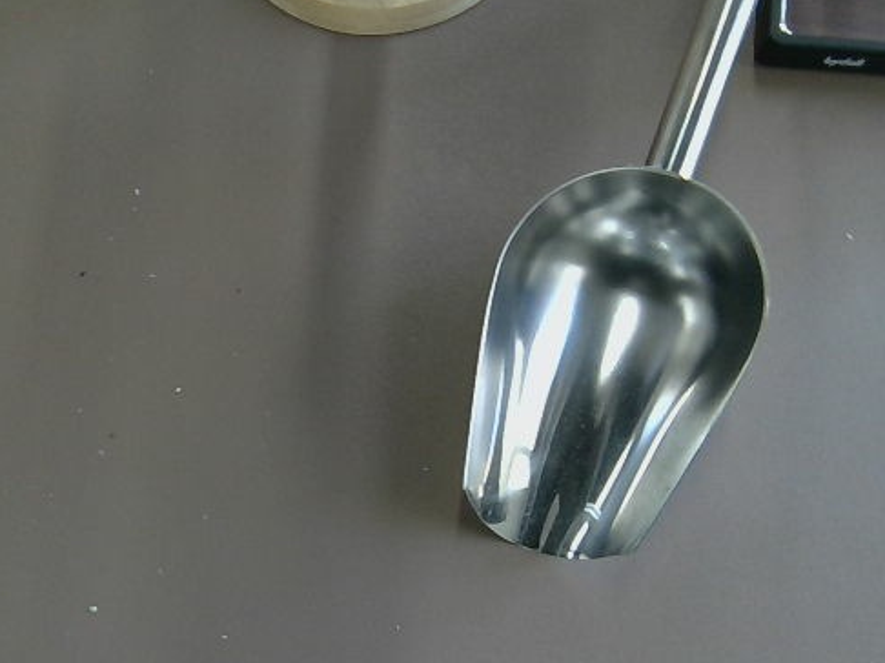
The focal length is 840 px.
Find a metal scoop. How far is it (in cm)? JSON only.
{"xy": [616, 363], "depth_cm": 31.7}
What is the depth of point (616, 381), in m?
0.316
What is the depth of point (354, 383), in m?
0.349
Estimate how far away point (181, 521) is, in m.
0.346
